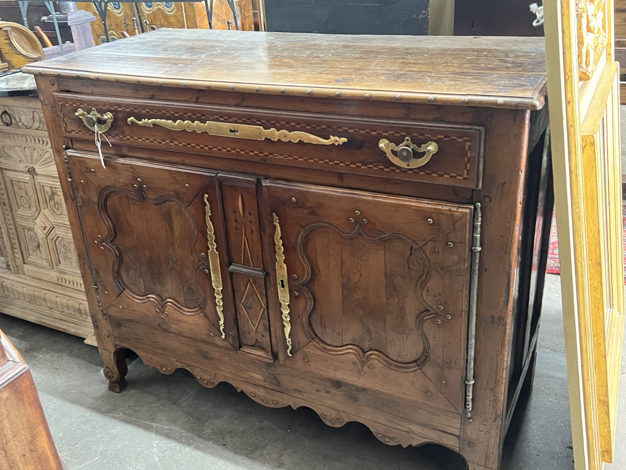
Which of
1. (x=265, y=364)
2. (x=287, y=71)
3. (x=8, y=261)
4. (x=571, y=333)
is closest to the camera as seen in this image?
(x=571, y=333)

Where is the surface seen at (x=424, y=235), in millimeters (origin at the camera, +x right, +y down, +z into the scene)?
(231, 1, 1217)

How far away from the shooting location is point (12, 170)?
6.57ft

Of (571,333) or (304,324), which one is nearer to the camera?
(571,333)

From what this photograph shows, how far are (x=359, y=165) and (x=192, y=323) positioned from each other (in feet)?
2.41

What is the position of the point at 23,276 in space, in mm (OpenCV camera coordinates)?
(-1090, 154, 2215)

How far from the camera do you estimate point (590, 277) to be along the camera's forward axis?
1.27 metres

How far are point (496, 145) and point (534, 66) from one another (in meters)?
0.26

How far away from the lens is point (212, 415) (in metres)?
1.83

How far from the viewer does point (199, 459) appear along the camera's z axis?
1.67 metres

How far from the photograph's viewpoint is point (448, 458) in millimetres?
1645

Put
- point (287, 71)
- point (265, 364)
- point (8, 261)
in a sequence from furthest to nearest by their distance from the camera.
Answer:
1. point (8, 261)
2. point (265, 364)
3. point (287, 71)

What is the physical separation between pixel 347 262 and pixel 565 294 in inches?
18.5

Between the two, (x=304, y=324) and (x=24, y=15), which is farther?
(x=24, y=15)

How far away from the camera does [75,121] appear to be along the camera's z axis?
1.53 m

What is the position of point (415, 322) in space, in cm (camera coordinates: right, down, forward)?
(23, 20, 132)

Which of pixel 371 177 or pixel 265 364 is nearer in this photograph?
pixel 371 177

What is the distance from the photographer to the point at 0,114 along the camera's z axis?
6.29 feet

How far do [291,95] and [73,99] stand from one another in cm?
63

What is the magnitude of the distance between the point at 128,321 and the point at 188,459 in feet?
1.46

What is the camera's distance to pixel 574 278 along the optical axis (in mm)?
1068

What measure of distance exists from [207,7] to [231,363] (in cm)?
148

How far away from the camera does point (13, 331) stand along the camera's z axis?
231cm
